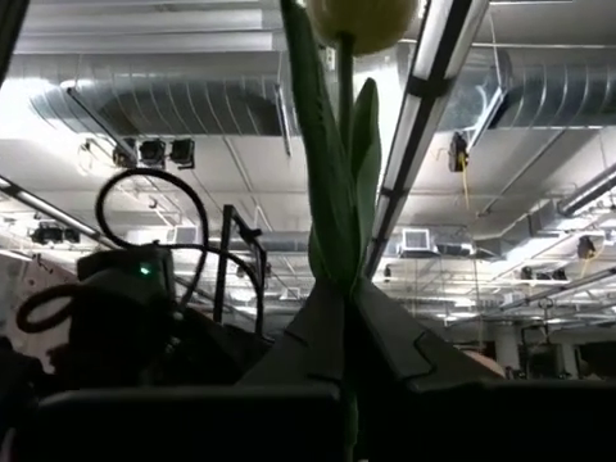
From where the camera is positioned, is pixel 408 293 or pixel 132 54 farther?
pixel 408 293

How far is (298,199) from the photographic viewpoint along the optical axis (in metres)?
4.46

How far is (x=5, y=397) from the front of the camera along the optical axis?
0.720 ft

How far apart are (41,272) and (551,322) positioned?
5.71 meters

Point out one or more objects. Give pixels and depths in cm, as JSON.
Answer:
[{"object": "smooth green tulip stem", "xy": [343, 193], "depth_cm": 10.2}]

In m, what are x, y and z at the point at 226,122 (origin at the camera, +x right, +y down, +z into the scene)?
(-0.521, -0.694, 2.652)

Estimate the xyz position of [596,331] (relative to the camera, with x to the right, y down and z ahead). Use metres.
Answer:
(3.750, 1.311, 5.410)

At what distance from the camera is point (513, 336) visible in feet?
17.66

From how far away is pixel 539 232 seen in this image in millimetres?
4583

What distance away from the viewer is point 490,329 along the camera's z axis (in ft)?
18.14

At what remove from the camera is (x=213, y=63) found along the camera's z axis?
2.28m

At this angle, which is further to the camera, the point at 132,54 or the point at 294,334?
the point at 132,54

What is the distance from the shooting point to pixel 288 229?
16.875ft

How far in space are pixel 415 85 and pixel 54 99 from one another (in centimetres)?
213.4

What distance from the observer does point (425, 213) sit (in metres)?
4.70

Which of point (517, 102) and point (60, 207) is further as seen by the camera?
point (60, 207)

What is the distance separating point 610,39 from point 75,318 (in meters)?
3.06

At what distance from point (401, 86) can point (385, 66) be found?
0.505ft
